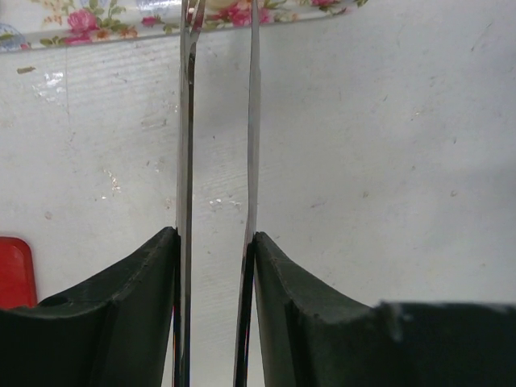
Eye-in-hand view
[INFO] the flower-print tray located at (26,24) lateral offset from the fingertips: Left 13 cm
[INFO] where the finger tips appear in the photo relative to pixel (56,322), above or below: Above
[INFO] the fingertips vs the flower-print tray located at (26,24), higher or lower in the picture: Lower
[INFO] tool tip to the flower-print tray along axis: 15 cm
